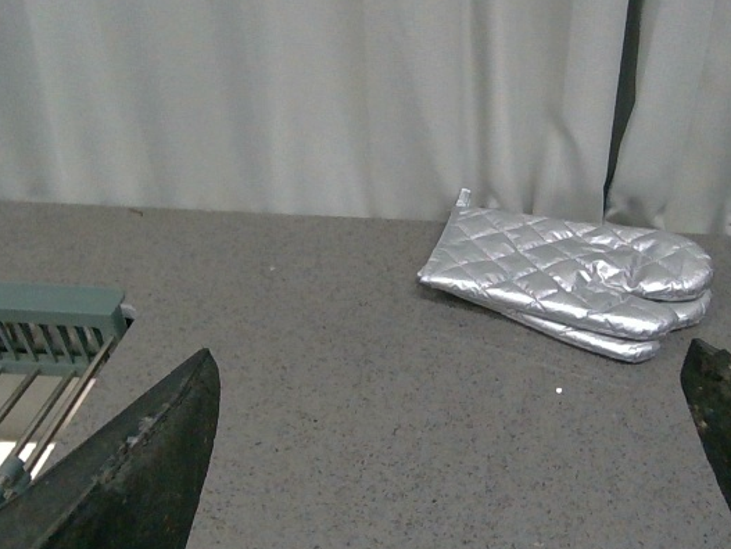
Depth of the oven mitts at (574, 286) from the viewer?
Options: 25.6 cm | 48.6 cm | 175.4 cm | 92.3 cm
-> 48.6 cm
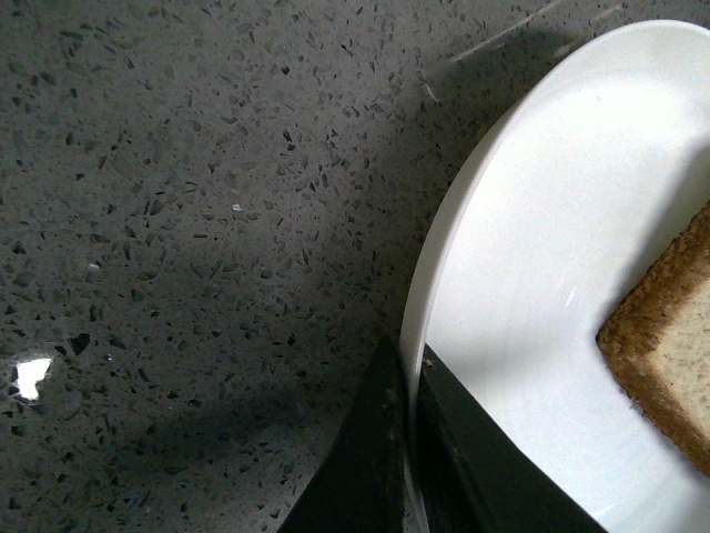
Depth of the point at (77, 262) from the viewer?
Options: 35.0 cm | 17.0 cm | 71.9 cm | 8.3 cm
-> 8.3 cm
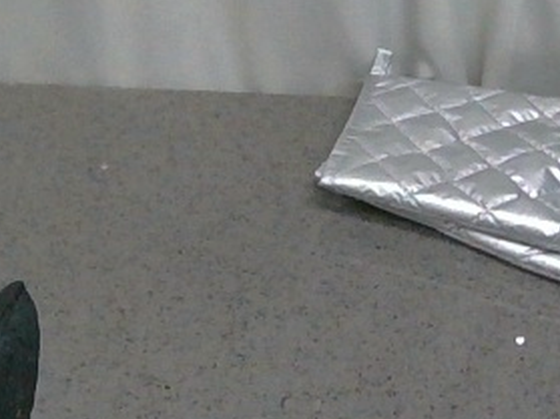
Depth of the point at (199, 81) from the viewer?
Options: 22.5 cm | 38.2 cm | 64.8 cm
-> 64.8 cm
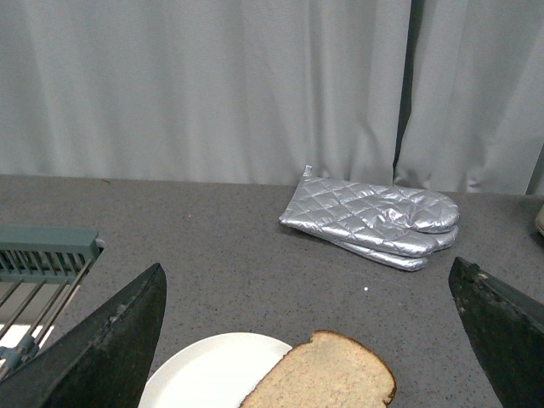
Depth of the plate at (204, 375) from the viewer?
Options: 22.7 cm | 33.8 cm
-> 33.8 cm
